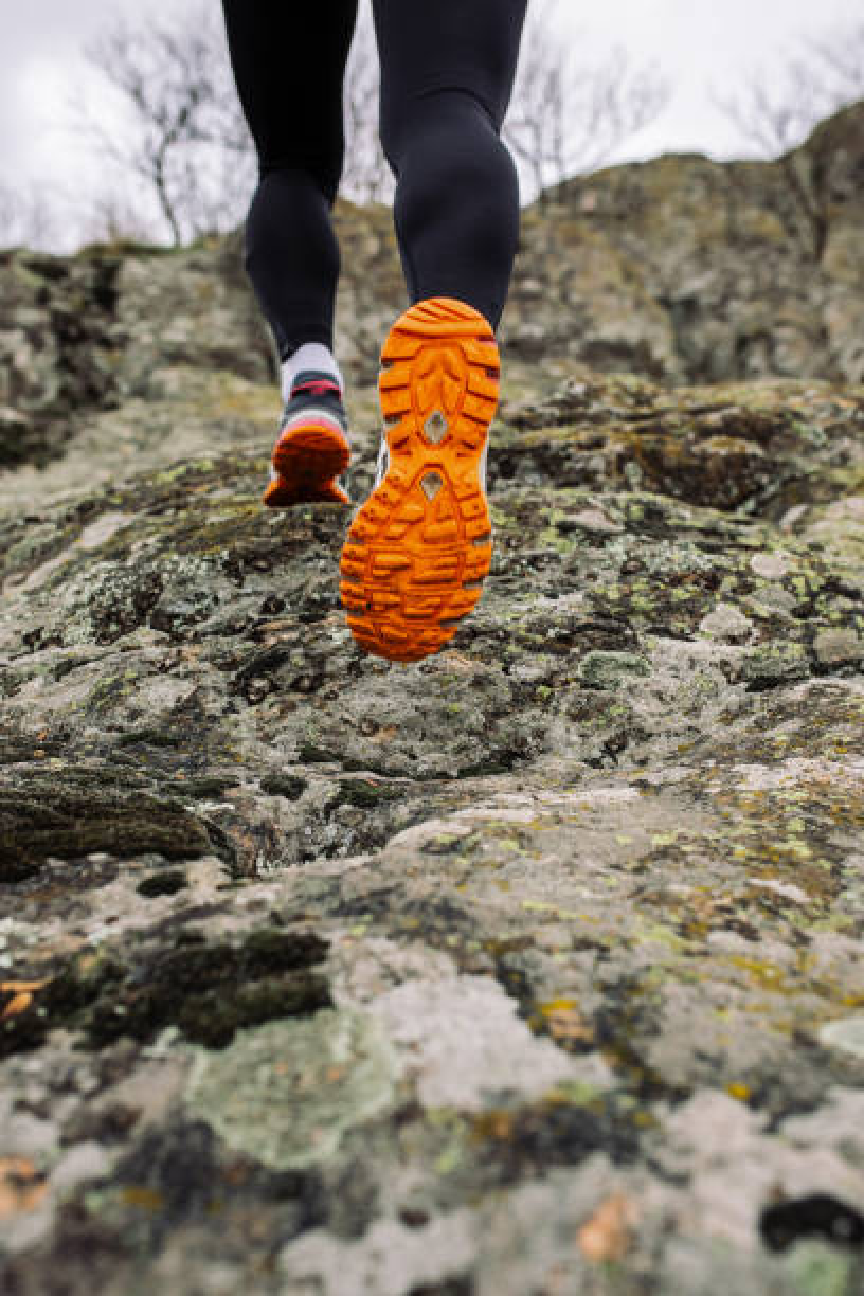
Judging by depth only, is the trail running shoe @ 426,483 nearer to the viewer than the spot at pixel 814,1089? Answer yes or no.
no
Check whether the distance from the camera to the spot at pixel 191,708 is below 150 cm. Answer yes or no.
yes
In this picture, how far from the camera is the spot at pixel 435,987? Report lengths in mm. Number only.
390
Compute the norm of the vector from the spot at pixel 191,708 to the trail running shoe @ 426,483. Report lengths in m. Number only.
0.341
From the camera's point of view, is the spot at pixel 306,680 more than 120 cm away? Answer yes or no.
no
